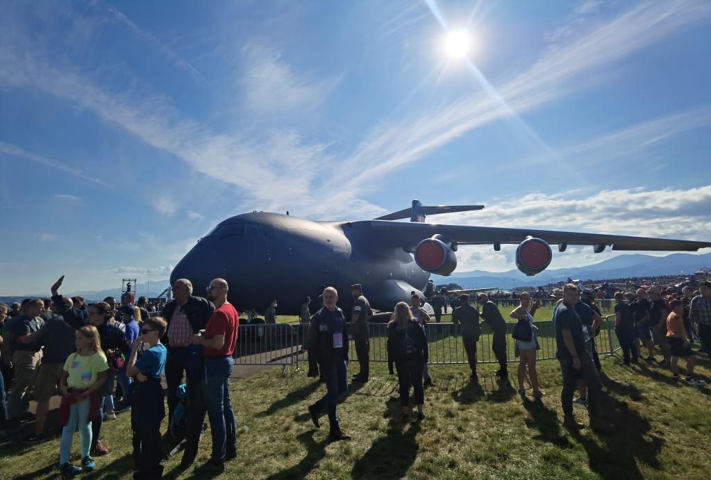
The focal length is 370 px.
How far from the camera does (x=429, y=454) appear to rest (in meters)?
4.46

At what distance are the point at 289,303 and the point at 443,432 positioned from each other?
849cm

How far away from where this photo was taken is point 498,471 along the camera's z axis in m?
4.04

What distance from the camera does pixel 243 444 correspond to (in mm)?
4855

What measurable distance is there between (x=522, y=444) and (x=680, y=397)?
378 cm

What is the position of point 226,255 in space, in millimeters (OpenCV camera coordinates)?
(-3864, 479, 11195)

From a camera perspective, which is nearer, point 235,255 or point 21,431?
point 21,431

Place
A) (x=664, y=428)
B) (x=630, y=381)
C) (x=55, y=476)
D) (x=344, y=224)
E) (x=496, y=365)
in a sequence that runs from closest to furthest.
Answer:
(x=55, y=476), (x=664, y=428), (x=630, y=381), (x=496, y=365), (x=344, y=224)

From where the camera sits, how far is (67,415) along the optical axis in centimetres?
423

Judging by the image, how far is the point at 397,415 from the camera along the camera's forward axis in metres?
5.80

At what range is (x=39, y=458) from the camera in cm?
463

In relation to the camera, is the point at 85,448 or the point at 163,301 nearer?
the point at 85,448

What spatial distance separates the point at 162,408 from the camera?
12.8ft

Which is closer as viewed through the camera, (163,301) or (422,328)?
(422,328)

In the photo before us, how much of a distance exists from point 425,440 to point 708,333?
273 inches

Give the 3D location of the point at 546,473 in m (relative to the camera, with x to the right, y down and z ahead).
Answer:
(2.04, 2.49, 3.98)

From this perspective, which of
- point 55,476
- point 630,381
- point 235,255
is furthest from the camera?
point 235,255

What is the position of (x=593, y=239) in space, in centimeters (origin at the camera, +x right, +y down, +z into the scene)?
(1023, -3, 1605)

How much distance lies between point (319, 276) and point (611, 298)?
30.1m

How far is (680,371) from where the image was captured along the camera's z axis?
8008 mm

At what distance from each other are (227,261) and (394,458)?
8.18 m

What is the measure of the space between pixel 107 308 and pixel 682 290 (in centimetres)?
1572

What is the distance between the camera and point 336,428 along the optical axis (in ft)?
16.1
